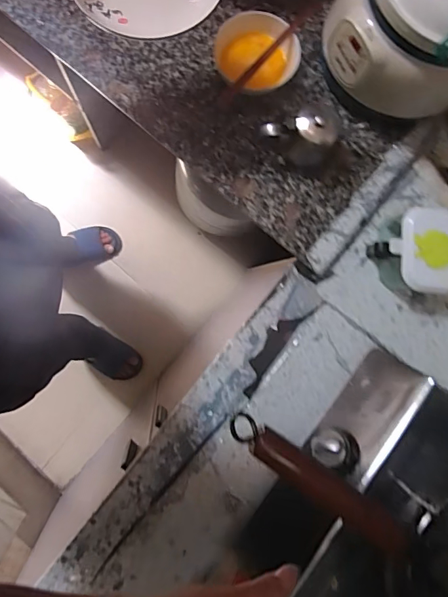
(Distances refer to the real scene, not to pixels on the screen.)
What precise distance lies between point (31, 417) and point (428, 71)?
1.327 metres

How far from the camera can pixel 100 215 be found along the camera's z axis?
4.626ft

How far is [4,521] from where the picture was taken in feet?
3.520

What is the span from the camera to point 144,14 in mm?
441

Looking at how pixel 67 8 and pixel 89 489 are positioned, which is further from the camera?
pixel 89 489

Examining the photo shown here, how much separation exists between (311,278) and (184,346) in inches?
28.96

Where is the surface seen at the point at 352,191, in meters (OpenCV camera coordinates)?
(0.196, -0.173, 0.687)

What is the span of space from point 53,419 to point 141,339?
0.351m

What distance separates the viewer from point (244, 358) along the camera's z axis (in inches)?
27.05

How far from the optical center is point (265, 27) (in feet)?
2.032

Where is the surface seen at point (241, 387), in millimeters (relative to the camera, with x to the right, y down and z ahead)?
(19, 119, 687)

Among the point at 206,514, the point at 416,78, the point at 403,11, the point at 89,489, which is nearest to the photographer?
the point at 403,11

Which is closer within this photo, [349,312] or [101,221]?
[349,312]

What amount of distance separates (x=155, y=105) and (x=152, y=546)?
0.628 meters

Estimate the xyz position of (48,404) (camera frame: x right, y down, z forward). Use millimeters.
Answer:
(-532, 301, 1356)

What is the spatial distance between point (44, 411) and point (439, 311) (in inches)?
44.11

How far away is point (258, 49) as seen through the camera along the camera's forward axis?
0.646 metres

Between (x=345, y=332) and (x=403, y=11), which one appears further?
(x=345, y=332)

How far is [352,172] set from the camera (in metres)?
0.687

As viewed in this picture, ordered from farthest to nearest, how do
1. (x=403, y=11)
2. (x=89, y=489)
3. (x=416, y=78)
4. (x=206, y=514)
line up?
1. (x=89, y=489)
2. (x=206, y=514)
3. (x=416, y=78)
4. (x=403, y=11)

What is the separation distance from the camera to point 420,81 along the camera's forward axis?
57.4 cm

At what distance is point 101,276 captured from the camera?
1361 millimetres

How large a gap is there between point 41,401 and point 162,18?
1.208 m
